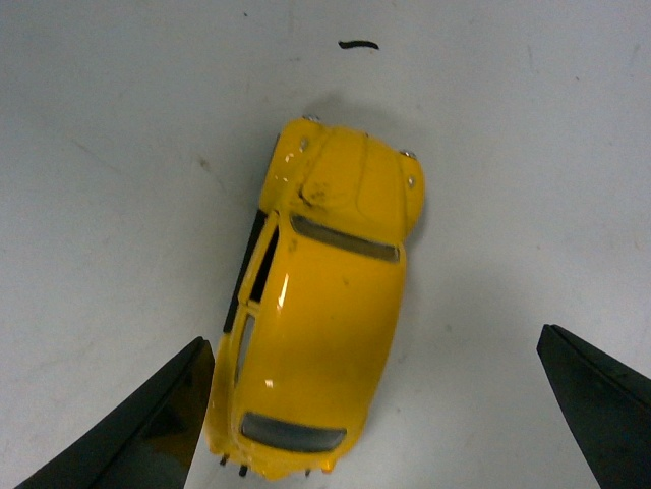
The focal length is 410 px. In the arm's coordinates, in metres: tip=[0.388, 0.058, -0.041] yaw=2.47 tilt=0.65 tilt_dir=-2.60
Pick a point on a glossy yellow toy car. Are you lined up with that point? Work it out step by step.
Glossy yellow toy car: pixel (303, 348)
Where the gripper would land, going straight down: (357, 340)
Gap right in the picture ~ -0.014 m
Gap up in the picture ~ -0.001 m
Picture right, in the arm's axes = (cos(yaw), sin(yaw)) = (cos(2.47), sin(2.47)) = (-0.783, 0.622)
Picture up, in the arm's axes = (-sin(yaw), cos(yaw)) = (-0.622, -0.783)
Move = gap right * picture right + gap up * picture up = -0.014 * (-0.783, 0.622) + (-0.001) * (-0.622, -0.783) = (0.012, -0.008) m
New position = tip + move = (0.388, 0.058) + (0.012, -0.008) = (0.400, 0.050) m
Distance to move = sqrt(0.012**2 + (-0.008)**2) = 0.014 m
Lined up (within 0.02 m)? 0.014 < 0.02, so yes
